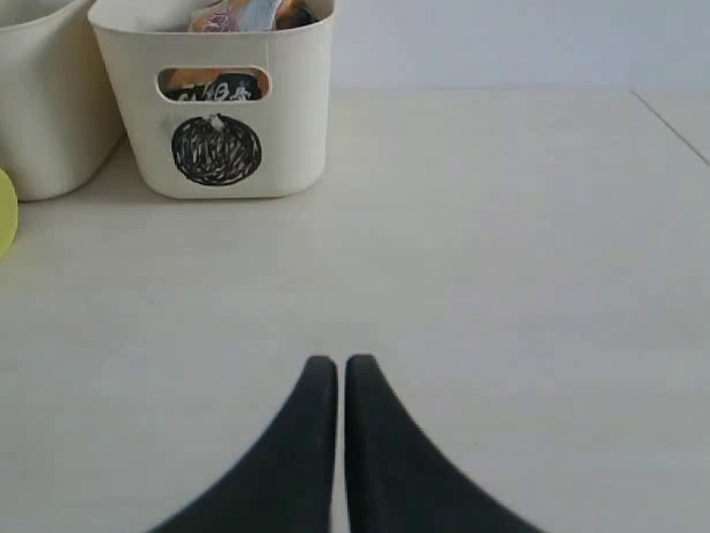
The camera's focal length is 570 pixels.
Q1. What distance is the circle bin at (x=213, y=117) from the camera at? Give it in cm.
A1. Approximately 41.6 centimetres.

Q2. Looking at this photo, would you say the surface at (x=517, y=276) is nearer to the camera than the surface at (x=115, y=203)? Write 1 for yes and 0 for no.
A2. 1

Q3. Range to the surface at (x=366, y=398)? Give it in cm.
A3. Approximately 9.7 centimetres.

